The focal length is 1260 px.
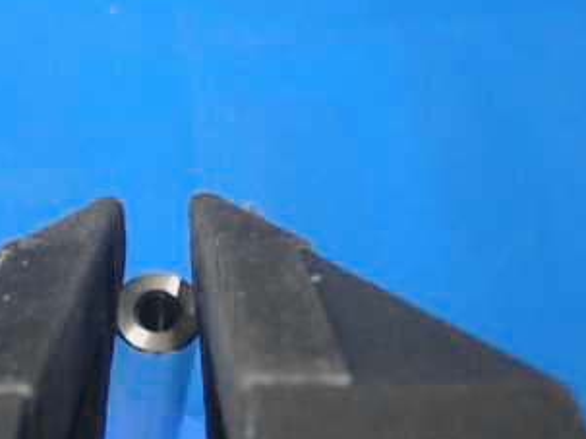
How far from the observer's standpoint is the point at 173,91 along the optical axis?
330 millimetres

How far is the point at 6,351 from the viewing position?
3.67 inches

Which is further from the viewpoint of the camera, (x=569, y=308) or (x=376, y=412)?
(x=569, y=308)

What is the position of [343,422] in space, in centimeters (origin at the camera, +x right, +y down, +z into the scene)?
(0.3, 1.3, 8.4)

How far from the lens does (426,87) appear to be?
1.114 feet

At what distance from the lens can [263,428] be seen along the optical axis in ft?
0.272

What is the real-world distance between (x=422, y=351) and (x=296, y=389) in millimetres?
13

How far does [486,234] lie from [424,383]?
23.0 cm

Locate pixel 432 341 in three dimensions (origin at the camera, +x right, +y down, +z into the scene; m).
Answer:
(0.011, 0.009, 0.099)

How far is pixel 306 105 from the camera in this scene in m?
0.332

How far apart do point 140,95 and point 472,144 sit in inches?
3.43

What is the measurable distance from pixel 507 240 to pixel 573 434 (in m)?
0.234

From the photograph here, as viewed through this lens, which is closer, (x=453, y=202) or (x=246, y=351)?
(x=246, y=351)

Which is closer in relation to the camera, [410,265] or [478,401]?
[478,401]

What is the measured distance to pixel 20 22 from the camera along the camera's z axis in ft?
1.105

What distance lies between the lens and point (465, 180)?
1.065 ft

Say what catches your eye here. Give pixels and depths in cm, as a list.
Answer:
- shaft (157, 316): 15.9 cm

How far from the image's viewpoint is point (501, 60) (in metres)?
0.348
